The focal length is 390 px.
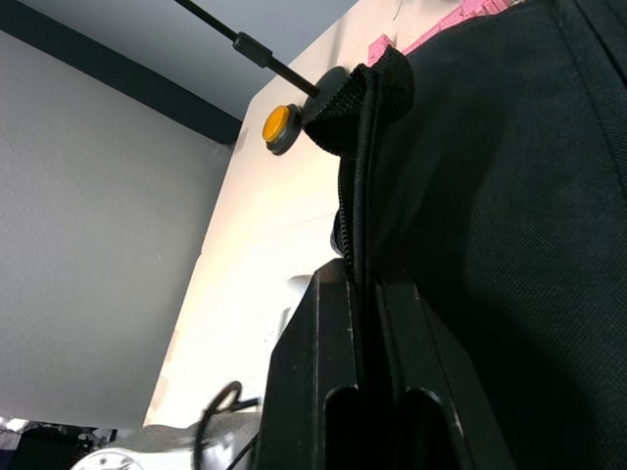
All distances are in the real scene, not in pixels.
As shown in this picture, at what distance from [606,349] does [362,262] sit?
55 mm

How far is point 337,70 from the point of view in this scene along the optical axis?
1.778 feet

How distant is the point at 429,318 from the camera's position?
0.227 feet

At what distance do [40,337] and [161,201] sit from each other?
1.043 feet

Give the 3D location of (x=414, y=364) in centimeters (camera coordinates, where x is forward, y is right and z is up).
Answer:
(6.2, 1.6, -2.1)

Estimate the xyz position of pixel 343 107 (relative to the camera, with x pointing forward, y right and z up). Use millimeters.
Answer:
(93, 7, 31)

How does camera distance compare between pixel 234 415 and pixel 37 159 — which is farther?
pixel 37 159

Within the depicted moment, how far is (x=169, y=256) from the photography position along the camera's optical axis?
0.768 metres

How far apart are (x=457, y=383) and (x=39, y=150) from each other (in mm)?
824

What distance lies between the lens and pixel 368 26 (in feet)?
1.765

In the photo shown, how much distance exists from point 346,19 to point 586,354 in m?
0.655

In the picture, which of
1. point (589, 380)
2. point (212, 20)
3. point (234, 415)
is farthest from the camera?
point (212, 20)

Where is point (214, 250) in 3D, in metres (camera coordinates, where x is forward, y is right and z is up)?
(0.693, -0.179, -0.029)

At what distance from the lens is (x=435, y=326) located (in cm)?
6.8

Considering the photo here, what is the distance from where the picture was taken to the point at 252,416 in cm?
20.5

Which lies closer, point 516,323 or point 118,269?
point 516,323

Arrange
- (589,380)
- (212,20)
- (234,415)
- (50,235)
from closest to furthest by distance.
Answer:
(589,380) < (234,415) < (212,20) < (50,235)

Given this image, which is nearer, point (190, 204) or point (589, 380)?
point (589, 380)

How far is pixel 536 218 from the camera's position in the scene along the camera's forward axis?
0.101 metres

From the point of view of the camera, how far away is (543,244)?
0.317 feet

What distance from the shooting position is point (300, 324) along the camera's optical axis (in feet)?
0.230

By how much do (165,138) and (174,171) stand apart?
0.088 metres

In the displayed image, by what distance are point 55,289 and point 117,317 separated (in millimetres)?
114
